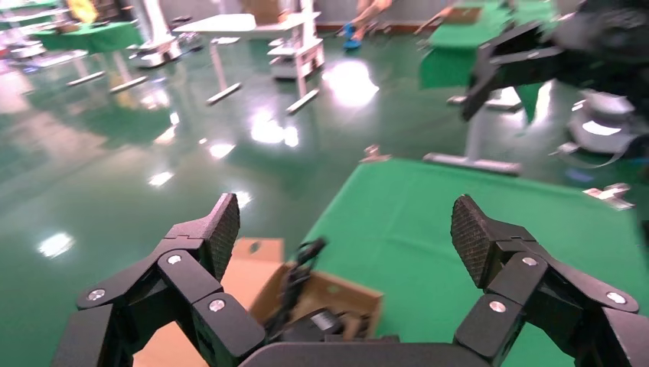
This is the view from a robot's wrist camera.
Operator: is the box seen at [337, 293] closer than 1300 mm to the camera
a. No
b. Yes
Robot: b. Yes
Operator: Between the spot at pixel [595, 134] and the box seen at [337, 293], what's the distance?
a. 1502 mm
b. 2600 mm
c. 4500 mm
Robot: b. 2600 mm
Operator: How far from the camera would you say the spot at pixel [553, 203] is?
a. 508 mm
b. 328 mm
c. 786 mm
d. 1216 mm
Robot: c. 786 mm
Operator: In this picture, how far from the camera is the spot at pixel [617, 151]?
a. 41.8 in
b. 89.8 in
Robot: b. 89.8 in
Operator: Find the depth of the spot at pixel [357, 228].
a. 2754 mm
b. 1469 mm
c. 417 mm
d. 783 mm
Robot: d. 783 mm
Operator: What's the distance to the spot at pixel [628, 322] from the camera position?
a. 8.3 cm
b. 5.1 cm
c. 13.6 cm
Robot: a. 8.3 cm
